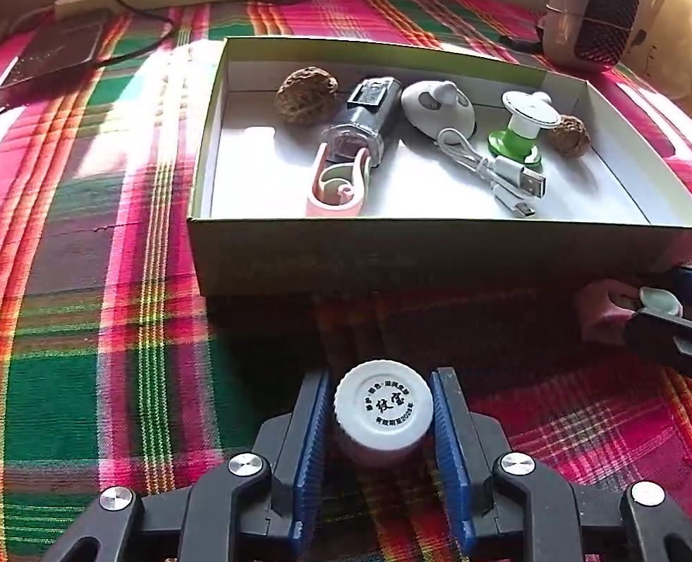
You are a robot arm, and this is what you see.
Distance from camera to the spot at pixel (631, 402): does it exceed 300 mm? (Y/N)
N
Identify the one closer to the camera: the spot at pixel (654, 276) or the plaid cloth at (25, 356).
The plaid cloth at (25, 356)
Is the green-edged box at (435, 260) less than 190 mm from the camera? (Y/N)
Y
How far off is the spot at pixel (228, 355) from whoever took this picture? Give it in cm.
Roughly 13.4 cm
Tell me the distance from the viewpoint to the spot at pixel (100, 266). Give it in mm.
Roughly 147 mm
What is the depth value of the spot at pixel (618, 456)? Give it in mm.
Roughly 125 mm
